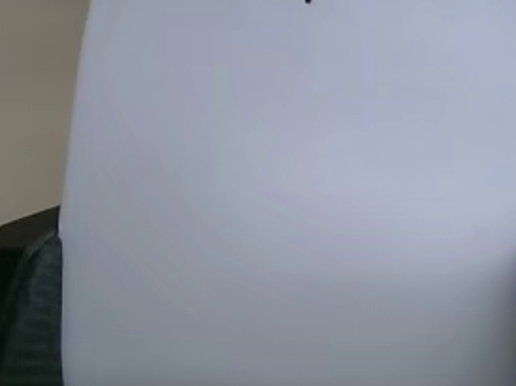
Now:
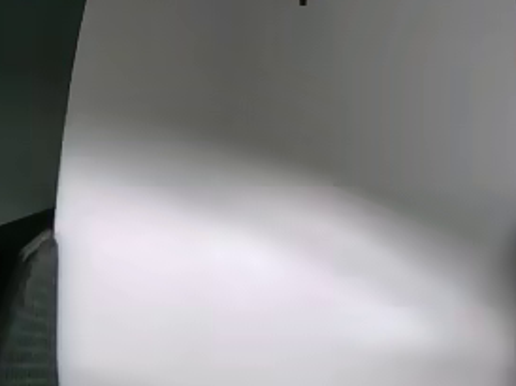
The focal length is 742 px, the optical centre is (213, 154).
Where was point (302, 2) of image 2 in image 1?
moved
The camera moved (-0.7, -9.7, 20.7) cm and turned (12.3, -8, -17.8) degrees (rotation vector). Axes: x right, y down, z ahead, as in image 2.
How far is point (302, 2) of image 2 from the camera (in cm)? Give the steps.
Same point in image 1: it moved, so can't triangulate
Estimated depth ~ 9.9 cm
